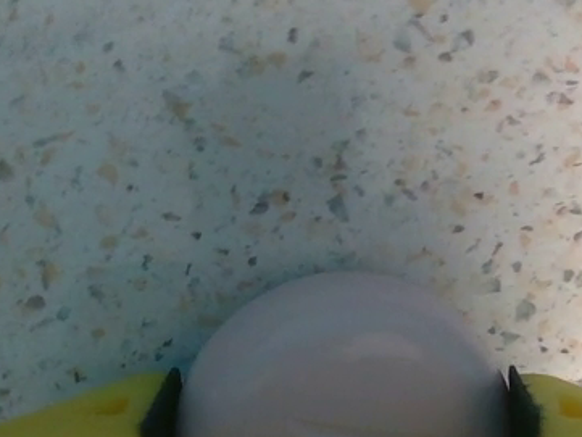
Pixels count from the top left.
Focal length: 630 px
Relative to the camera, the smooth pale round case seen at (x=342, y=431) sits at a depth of 3.3 inches.
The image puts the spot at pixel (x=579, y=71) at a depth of 3.8 inches.
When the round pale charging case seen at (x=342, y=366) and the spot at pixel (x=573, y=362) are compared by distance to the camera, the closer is the round pale charging case seen at (x=342, y=366).
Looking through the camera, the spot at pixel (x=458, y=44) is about 3.8 inches away.
